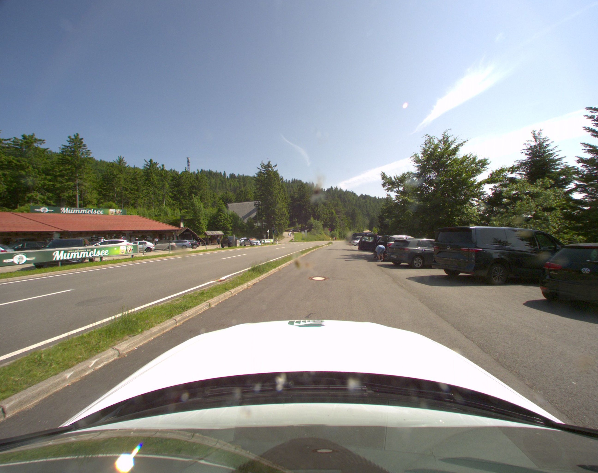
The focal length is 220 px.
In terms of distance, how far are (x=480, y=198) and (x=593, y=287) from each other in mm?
15322

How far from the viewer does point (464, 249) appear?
24.3 ft

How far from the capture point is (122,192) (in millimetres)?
69913

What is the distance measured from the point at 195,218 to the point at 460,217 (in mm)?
49151

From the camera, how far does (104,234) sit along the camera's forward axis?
36806mm

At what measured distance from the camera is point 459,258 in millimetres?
7551

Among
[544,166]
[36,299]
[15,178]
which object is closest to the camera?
[36,299]

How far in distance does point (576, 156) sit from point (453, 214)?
676 cm

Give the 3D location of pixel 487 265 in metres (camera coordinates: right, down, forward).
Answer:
(5.91, 0.96, 7.18)

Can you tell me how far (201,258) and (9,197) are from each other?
79496 mm

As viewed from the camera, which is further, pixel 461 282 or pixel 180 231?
pixel 180 231

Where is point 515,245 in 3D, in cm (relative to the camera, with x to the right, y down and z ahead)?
(693, 35, 731)

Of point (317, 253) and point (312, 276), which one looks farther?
point (317, 253)

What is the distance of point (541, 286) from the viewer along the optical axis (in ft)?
16.7

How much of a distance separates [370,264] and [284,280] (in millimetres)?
5429

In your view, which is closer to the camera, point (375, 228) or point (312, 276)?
point (312, 276)

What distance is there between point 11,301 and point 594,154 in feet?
66.6

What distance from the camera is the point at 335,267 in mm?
10891

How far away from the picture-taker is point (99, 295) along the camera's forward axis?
221 inches

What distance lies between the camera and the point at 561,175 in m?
14.3

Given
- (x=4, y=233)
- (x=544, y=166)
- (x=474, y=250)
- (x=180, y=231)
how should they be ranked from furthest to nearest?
(x=180, y=231) > (x=4, y=233) > (x=544, y=166) > (x=474, y=250)

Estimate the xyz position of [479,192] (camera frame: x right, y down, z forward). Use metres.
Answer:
(12.34, -2.95, 15.68)

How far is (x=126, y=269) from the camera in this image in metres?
10.3
